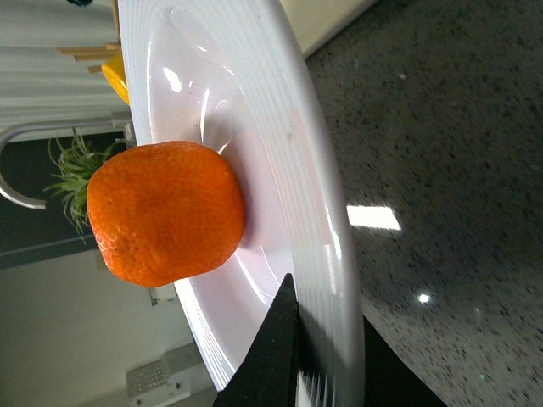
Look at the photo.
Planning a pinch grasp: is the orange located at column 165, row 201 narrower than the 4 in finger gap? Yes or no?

Yes

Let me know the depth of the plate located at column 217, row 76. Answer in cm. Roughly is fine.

~15 cm

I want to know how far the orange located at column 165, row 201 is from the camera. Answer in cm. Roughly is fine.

~14 cm

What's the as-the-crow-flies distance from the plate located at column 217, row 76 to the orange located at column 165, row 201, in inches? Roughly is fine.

~2 in

